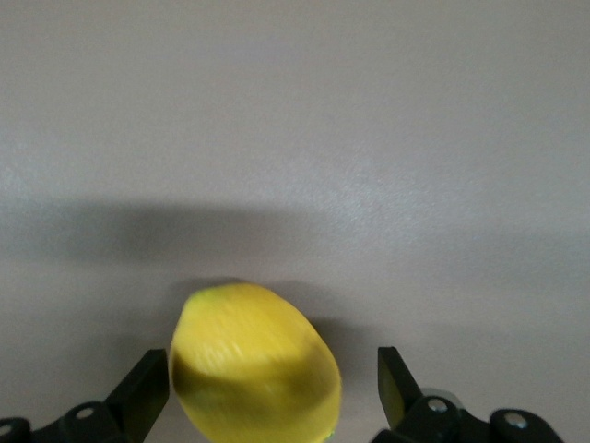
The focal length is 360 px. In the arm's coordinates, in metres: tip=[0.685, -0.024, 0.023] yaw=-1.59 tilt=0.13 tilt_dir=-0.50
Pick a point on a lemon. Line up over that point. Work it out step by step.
Lemon: pixel (253, 365)
Going straight down, the gripper lands at: (273, 352)
Offset right in the image ≈ -0.007 m
Offset up in the image ≈ 0.008 m (measured in the arm's xy plane; from this camera angle, the point appears below the landing spot)
Image right, in the arm's axes = (cos(yaw), sin(yaw)) = (cos(-1.59), sin(-1.59)) = (-0.019, -1.000)
Image up, in the arm's axes = (-sin(yaw), cos(yaw)) = (1.000, -0.019)
Move = offset right × image right + offset up × image up = -0.007 × (-0.019, -1.000) + 0.008 × (1.000, -0.019) = (0.008, 0.007) m
New position = tip + move = (0.685, -0.024) + (0.008, 0.007) = (0.693, -0.017) m
Distance to move = √(0.008² + 0.007²) = 0.011 m
Lined up before moving (within 0.02 m)? 0.011 < 0.02, so yes
